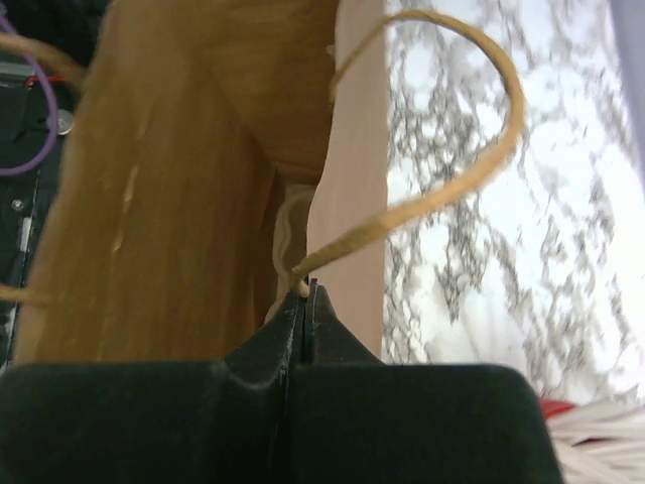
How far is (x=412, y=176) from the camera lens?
517mm

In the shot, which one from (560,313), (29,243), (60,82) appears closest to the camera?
(29,243)

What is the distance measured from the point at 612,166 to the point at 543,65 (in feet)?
0.613

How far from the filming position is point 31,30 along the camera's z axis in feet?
1.261

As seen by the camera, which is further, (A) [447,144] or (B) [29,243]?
(A) [447,144]

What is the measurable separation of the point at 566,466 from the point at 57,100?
1.808ft

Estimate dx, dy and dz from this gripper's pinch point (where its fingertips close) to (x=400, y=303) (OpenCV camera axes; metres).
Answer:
(0.097, 0.051, 0.327)

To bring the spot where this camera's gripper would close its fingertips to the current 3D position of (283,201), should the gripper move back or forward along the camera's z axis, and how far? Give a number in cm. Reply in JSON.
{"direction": "forward", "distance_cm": 29.4}

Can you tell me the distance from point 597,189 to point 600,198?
14mm

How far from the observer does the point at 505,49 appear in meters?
0.596

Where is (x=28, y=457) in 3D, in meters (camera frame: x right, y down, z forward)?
(-0.022, 0.016, 0.029)

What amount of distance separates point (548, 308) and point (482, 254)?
114mm

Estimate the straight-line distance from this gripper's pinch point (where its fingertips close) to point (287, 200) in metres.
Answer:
0.305

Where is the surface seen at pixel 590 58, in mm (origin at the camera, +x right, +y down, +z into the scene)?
(425, -297, 628)

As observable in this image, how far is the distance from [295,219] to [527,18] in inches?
20.25

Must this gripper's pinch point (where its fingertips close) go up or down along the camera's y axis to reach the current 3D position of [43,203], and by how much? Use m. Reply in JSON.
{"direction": "up", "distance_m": 0.063}

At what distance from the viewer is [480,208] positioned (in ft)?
1.728

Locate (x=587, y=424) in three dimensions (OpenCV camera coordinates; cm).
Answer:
(22.4, 15.4, 33.4)

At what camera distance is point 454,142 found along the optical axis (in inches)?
21.30

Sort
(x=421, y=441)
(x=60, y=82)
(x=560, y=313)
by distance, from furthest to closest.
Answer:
(x=560, y=313) → (x=60, y=82) → (x=421, y=441)

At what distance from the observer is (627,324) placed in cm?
53.4

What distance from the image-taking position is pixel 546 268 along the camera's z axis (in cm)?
52.7

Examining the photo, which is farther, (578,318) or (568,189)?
(568,189)

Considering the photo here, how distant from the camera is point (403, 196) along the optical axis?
1.664 feet

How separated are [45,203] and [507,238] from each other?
1.816ft

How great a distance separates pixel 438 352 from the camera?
0.472m

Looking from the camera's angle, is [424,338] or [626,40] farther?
[626,40]
